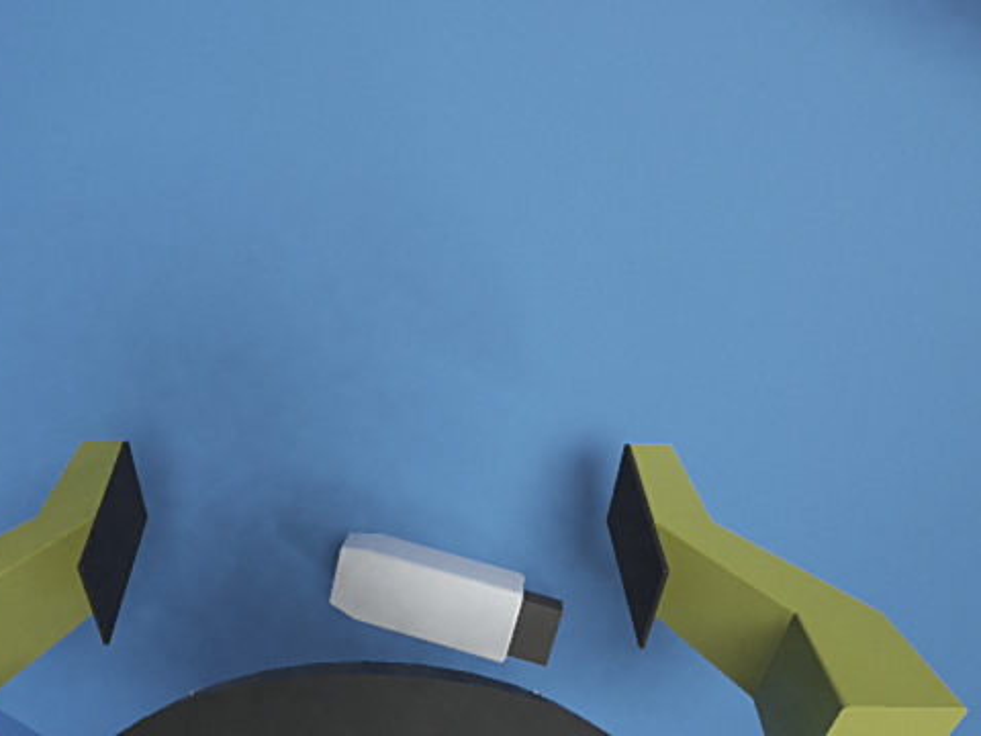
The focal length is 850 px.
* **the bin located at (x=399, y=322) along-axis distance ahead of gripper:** 34mm
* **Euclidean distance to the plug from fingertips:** 37mm
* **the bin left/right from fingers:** right: 4mm
